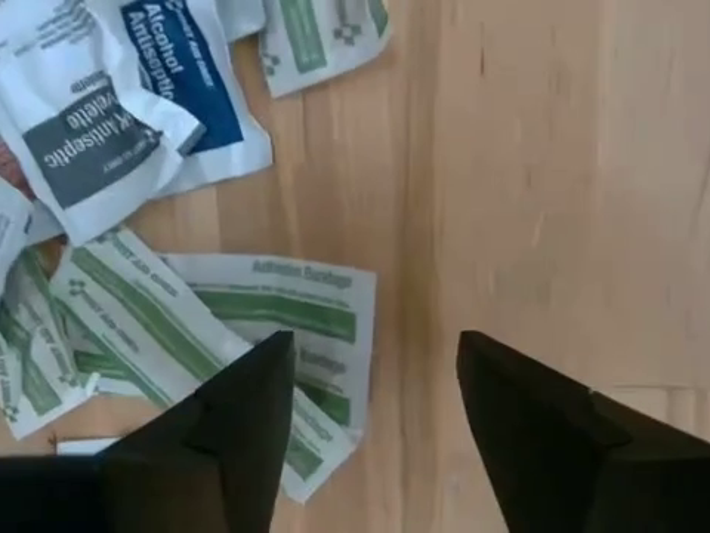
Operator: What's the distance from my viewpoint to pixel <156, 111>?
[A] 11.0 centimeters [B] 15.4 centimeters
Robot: A
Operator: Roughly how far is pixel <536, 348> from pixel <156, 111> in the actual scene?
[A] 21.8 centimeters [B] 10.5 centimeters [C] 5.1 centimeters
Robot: B
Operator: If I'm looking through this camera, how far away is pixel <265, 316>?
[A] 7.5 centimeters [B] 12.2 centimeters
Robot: B
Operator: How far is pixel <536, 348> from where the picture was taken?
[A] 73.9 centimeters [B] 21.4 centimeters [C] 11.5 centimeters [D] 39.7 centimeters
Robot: C
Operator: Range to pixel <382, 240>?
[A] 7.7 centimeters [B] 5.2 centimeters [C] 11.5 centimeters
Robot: C
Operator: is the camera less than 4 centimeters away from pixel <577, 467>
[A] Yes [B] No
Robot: B
